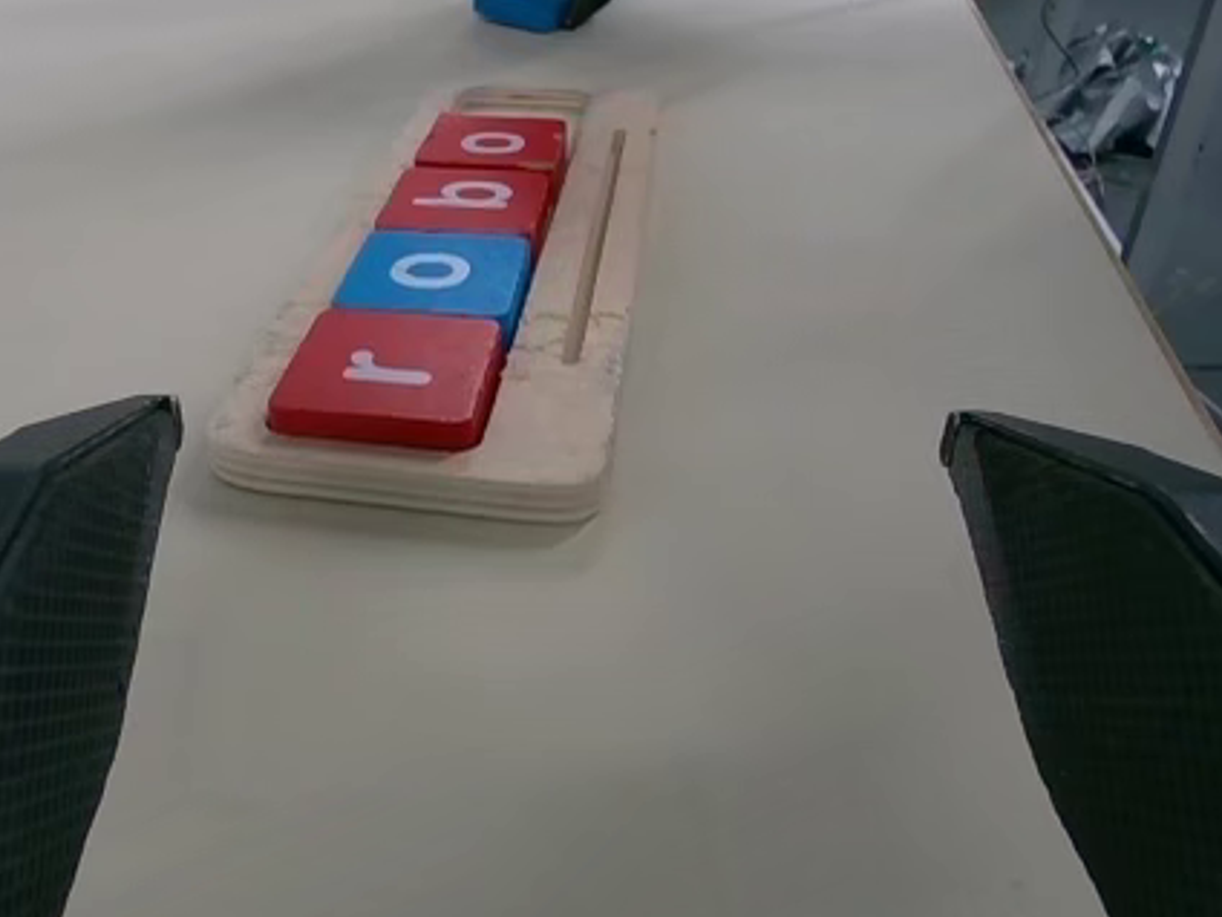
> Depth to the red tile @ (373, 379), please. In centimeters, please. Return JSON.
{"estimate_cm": 16.3}
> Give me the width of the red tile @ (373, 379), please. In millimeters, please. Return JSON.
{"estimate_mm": 30}
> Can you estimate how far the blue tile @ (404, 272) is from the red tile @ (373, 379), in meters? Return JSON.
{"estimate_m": 0.033}
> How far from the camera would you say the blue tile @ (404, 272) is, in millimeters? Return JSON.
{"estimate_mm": 190}
